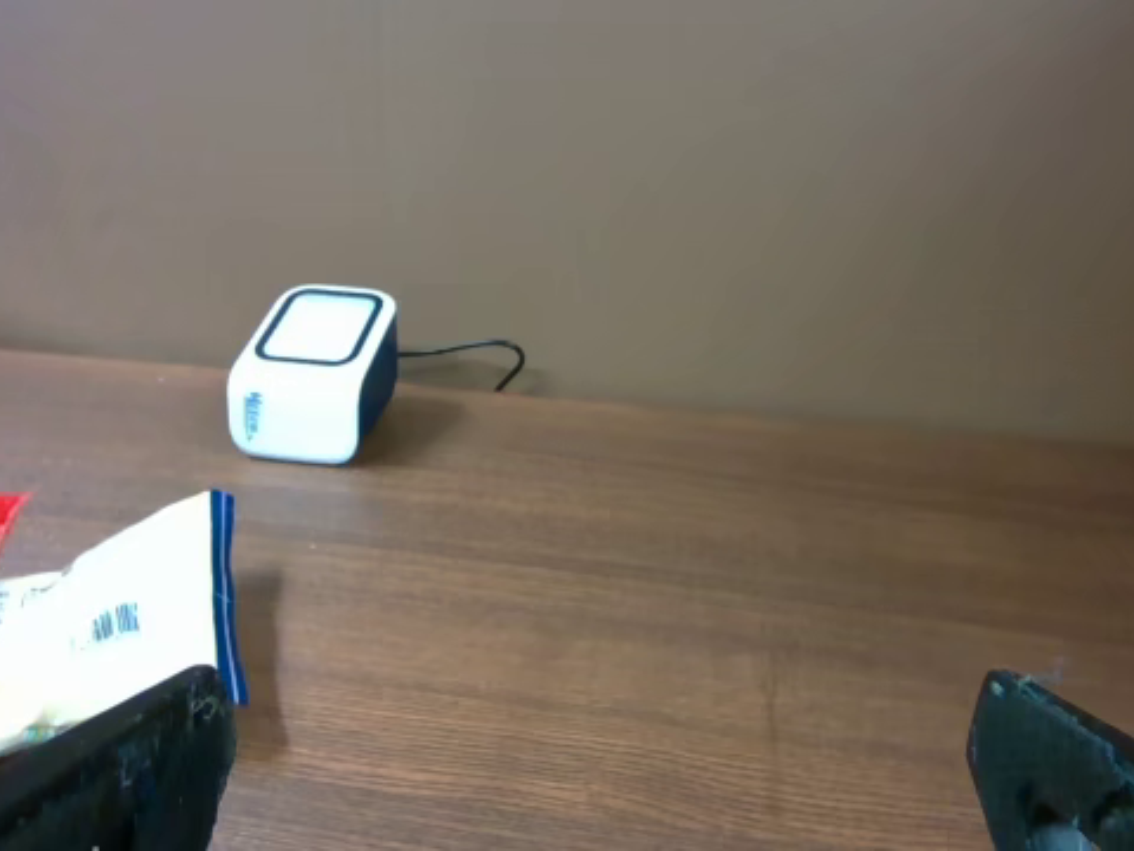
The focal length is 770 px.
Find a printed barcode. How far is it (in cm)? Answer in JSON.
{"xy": [119, 618], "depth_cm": 30.3}
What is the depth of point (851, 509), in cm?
49.9
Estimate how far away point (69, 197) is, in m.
0.612
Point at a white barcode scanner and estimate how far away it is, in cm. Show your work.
Location: (317, 362)
Edges: (234, 364), (394, 382)
Size in the image = √((394 - 234)² + (382 - 364)²) = 161 px
Physical size ≈ 10.4 cm
Depth = focal length · physical size / size in the image = 770 · 10.4 / 161 = 49.7 cm
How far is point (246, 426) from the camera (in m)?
0.501
